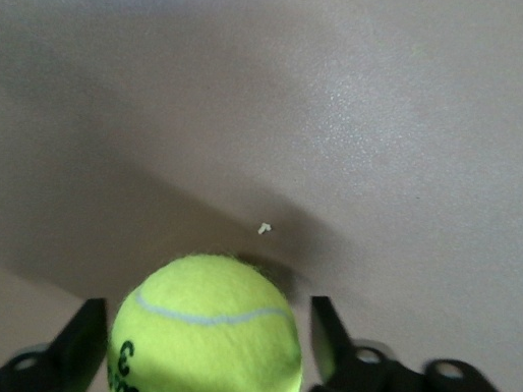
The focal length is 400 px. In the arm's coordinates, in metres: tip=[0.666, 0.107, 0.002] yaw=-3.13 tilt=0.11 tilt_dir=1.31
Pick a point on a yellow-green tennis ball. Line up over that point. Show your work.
Yellow-green tennis ball: pixel (205, 338)
Where the gripper would land: (210, 310)
Error right in the picture: about 0.004 m
Error up in the picture: about 0.027 m, ignoring height (the point only appears below the landing spot because of the viewpoint)
Picture right, in the arm's axes = (cos(yaw), sin(yaw)) = (cos(-3.13), sin(-3.13)) = (-1.000, -0.012)
Picture up, in the arm's axes = (-sin(yaw), cos(yaw)) = (0.012, -1.000)
Move = error right * picture right + error up * picture up = 0.004 * (-1.000, -0.012) + 0.027 * (0.012, -1.000) = (-0.004, -0.027) m
New position = tip + move = (0.666, 0.107) + (-0.004, -0.027) = (0.662, 0.080) m
Distance to move = sqrt((-0.004)^2 + (-0.027)^2) = 0.027 m
Lined up already (within 0.02 m)? 0.027 >= 0.02, so no
